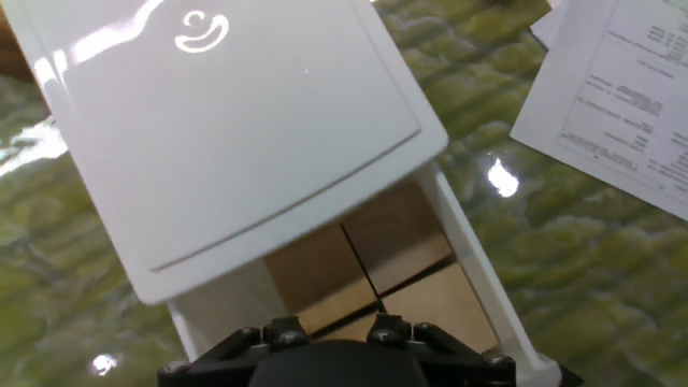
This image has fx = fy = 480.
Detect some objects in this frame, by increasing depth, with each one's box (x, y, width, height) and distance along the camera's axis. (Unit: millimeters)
- white plastic box: [1, 0, 559, 387]; 244 mm
- wooden block: [263, 225, 113, 108]; 273 mm
- white printed paper: [512, 0, 176, 220]; 445 mm

